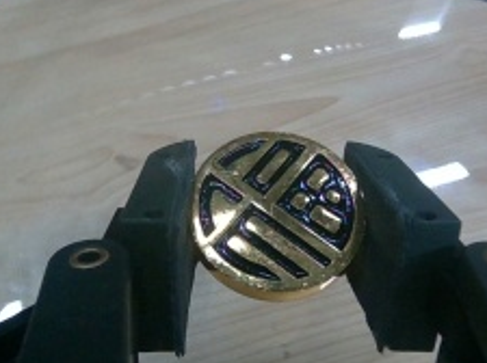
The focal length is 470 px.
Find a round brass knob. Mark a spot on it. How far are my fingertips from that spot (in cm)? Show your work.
Where the fingertips would meet: at (267, 193), depth ≈ 11.2 cm
Round brass knob: at (278, 225), depth ≈ 9.0 cm
Ahead = object depth - fingertip depth = 9.0 - 11.2 = -2.2 cm
Right of the fingertips ≈ 0.0 cm
Down from the fingertips ≈ 0.5 cm
Distance = sqrt(ahead^2 + right^2 + down^2) = sqrt((-2.2)^2 + 0.0^2 + 0.5^2) = 2.3 cm
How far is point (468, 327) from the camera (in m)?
0.068
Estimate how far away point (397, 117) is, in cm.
19.9
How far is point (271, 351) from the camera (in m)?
0.148
